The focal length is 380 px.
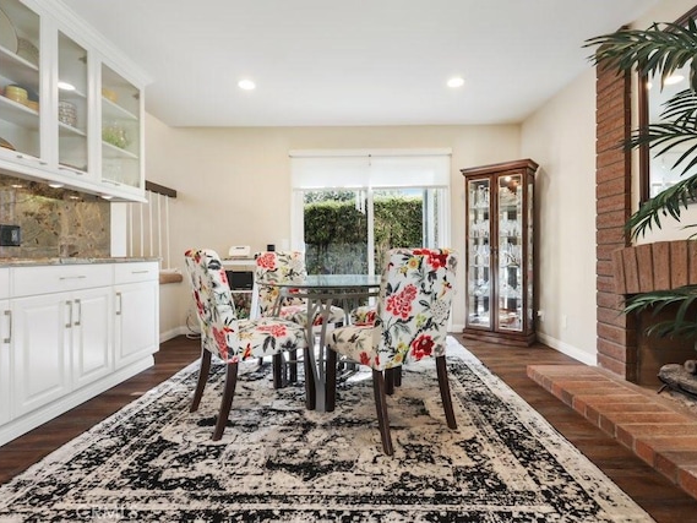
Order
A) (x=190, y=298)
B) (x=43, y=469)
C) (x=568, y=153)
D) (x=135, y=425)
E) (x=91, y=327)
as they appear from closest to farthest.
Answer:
1. (x=43, y=469)
2. (x=135, y=425)
3. (x=91, y=327)
4. (x=568, y=153)
5. (x=190, y=298)

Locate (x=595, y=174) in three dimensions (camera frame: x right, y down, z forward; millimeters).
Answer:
(1930, -677, 2909)

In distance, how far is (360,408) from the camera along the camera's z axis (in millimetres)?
2216

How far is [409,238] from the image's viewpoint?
4536mm

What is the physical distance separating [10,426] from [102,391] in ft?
2.17

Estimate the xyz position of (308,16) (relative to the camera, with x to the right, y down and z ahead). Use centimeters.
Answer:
(-25, -154, 241)

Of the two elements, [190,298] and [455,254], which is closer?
[455,254]

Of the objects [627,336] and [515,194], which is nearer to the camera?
[627,336]

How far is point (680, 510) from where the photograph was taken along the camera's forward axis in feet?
4.32

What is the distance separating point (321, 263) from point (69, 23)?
9.77 feet

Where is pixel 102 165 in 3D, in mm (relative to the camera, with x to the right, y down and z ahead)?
(-1782, -693, 2833)

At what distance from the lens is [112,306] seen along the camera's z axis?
265cm

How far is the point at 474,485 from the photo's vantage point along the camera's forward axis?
1.47m

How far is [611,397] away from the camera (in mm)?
2106

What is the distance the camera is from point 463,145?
14.3 ft

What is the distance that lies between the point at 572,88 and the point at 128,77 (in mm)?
3682

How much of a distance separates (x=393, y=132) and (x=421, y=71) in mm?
1330

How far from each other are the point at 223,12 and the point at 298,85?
3.36ft

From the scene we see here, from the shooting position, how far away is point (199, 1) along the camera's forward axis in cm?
229

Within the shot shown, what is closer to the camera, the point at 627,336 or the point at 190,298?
the point at 627,336

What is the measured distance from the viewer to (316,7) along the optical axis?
233 cm

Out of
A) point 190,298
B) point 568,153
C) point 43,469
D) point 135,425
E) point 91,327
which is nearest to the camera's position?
point 43,469

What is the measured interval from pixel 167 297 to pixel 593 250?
13.7 feet
